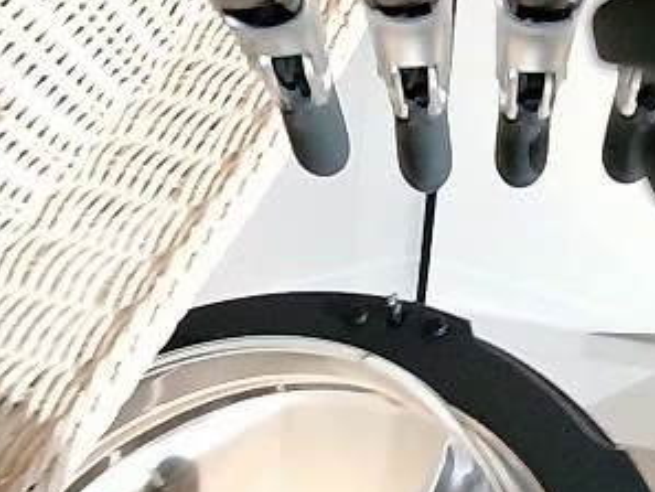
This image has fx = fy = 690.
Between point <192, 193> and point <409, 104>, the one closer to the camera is point <409, 104>.
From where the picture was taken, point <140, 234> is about 28cm away.
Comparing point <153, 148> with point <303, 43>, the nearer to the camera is point <303, 43>.
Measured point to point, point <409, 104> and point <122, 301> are 15cm apart.
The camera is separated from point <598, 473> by 33cm.
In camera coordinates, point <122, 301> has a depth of 27cm.
